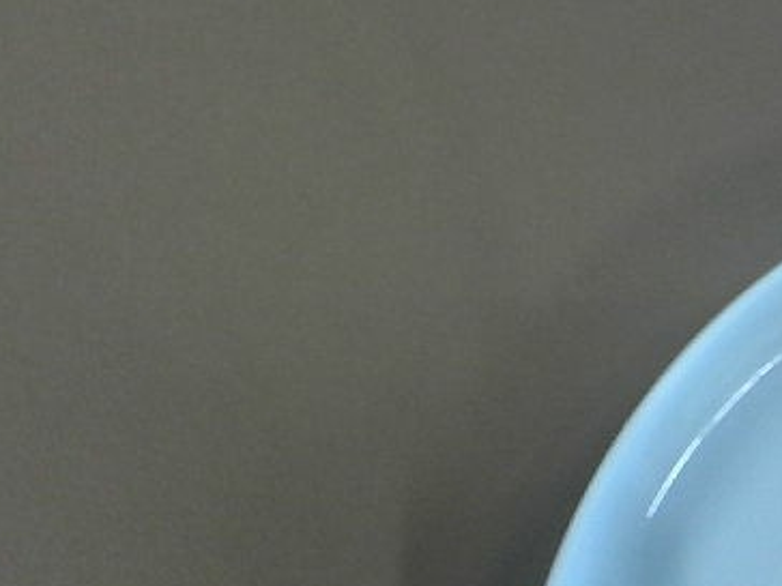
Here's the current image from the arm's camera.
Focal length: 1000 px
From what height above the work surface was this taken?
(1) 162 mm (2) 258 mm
(1)

